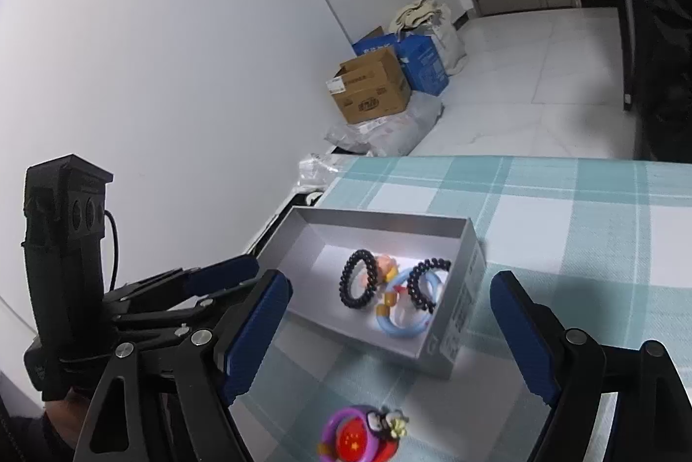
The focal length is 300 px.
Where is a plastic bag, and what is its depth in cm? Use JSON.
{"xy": [394, 135], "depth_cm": 109.0}
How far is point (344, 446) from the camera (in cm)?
15.0
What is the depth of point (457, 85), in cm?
140.8
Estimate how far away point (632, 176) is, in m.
0.212
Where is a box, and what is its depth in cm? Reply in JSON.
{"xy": [369, 88], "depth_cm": 110.1}
